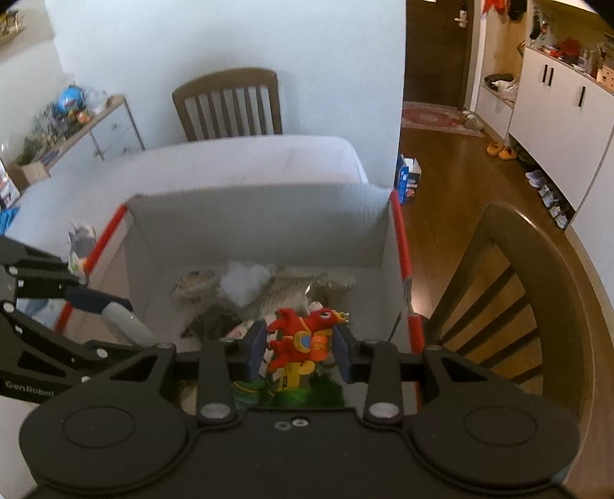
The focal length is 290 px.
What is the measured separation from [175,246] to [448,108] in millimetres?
2964

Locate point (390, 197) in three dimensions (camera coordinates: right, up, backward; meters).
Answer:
(0.075, 0.056, -0.228)

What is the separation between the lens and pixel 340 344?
0.112m

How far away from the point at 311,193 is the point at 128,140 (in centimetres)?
131.1

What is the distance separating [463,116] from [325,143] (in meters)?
2.455

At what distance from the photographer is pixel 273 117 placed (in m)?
1.038

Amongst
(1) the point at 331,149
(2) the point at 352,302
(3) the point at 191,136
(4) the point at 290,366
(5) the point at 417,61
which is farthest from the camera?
(5) the point at 417,61

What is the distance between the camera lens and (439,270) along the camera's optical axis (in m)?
1.168

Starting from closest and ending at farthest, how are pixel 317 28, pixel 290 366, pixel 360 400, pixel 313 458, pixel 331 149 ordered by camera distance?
pixel 313 458 → pixel 290 366 → pixel 360 400 → pixel 331 149 → pixel 317 28

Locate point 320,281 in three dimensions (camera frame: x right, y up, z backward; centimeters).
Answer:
(1.6, -1.5, -25.1)

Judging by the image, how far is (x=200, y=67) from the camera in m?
0.931

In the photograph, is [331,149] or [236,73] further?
[236,73]

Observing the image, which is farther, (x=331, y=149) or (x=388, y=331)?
(x=331, y=149)

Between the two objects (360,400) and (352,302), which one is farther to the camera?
(352,302)

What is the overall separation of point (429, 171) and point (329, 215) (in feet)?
5.565

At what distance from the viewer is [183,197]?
0.252 meters

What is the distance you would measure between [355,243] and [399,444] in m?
0.243

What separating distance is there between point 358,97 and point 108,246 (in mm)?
1137

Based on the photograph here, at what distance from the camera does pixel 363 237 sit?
0.894ft

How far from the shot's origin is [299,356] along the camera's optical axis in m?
0.132

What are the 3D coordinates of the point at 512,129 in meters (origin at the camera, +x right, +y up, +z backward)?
(1.661, 1.062, -1.612)

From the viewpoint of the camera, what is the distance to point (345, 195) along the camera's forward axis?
9.41 inches

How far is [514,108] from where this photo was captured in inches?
58.76
